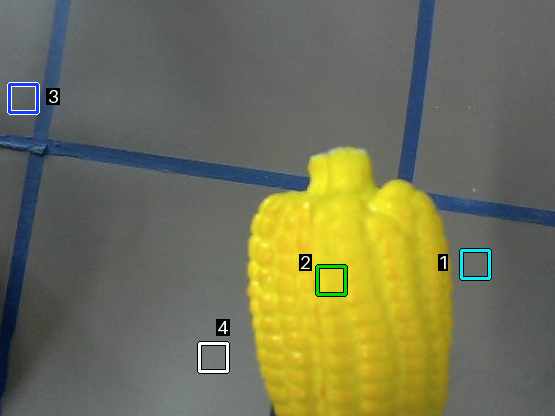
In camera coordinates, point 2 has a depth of 0.112m.
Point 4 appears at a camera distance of 0.348m.
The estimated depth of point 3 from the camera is 0.372m.
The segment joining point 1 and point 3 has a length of 0.316m.
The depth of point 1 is 0.336m.
